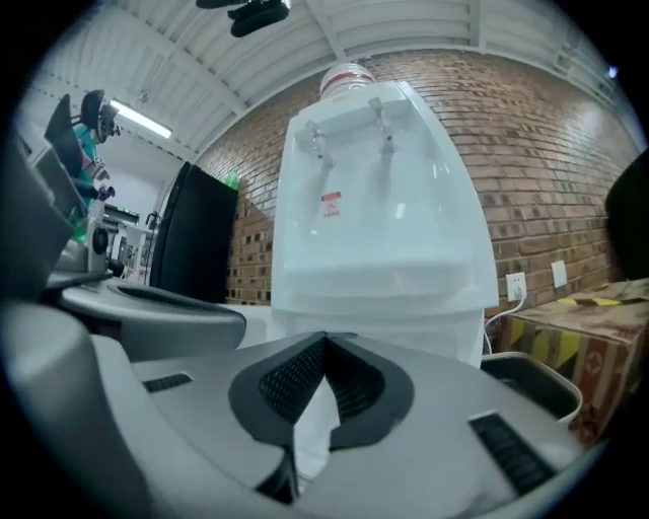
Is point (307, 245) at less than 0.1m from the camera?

no

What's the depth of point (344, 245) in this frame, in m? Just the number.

0.219

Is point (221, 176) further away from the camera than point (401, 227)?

yes

